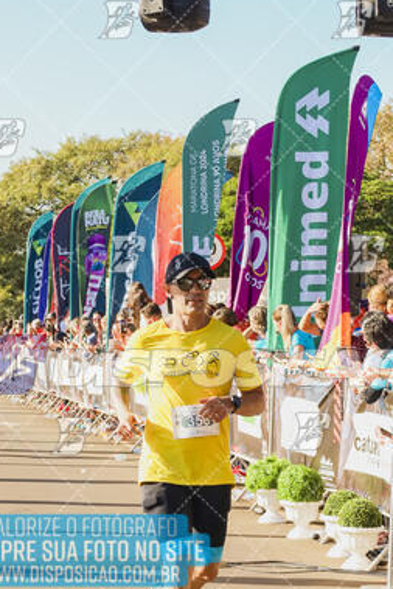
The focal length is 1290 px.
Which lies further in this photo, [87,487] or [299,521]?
[87,487]

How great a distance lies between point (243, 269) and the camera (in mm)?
16472

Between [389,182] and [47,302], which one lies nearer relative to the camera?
[47,302]

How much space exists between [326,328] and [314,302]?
0.67 meters

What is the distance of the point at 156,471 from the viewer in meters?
6.05

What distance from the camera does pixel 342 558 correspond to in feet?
31.4

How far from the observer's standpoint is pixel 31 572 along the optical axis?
28.8ft

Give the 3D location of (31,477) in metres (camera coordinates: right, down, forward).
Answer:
(-1.81, 2.02, 14.34)

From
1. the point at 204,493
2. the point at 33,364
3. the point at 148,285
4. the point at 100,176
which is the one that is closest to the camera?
the point at 204,493

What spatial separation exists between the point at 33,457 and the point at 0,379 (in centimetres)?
2042

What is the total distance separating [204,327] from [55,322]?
25.5m

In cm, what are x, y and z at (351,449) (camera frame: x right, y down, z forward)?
(122, 122, 1012)

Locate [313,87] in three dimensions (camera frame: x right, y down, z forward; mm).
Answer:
(1228, -2178, 13601)

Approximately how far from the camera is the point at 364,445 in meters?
9.80

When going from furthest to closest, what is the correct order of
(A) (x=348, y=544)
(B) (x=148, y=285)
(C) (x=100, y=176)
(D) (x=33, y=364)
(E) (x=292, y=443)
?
(C) (x=100, y=176) > (D) (x=33, y=364) > (B) (x=148, y=285) > (E) (x=292, y=443) > (A) (x=348, y=544)

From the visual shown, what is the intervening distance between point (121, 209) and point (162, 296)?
325 cm

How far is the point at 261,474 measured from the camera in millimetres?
11441

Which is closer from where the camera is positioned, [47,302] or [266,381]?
[266,381]

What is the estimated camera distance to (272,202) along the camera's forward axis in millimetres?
14021

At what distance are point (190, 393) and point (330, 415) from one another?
4.84m

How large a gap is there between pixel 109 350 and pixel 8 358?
15.9 m

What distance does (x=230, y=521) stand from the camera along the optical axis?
11.5 meters

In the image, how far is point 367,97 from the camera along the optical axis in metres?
13.1
